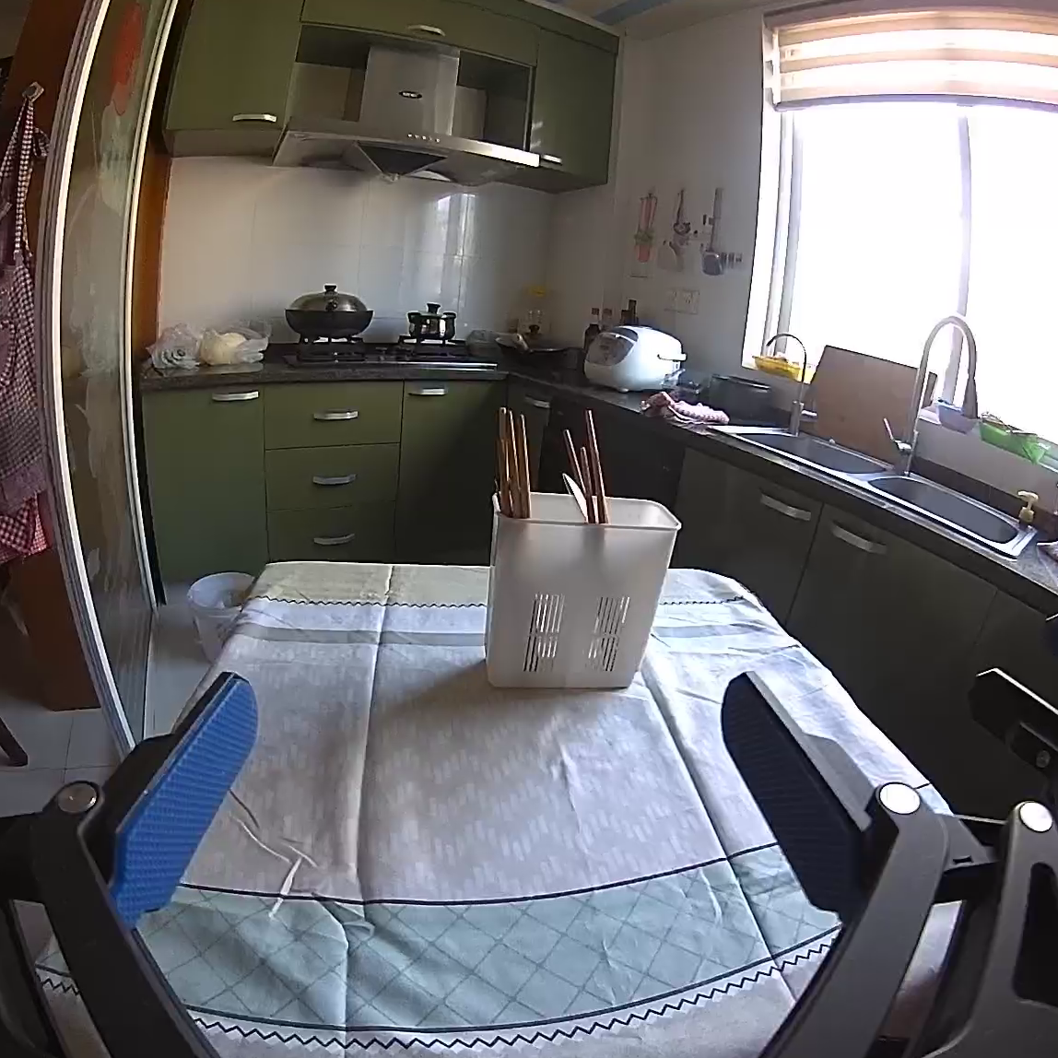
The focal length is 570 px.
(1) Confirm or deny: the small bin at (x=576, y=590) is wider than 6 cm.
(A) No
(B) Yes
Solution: (B) Yes
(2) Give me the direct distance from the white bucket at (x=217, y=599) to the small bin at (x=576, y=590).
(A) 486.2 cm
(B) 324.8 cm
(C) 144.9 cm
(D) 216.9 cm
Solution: (C) 144.9 cm
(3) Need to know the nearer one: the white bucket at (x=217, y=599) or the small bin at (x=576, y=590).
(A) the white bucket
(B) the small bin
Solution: (B) the small bin
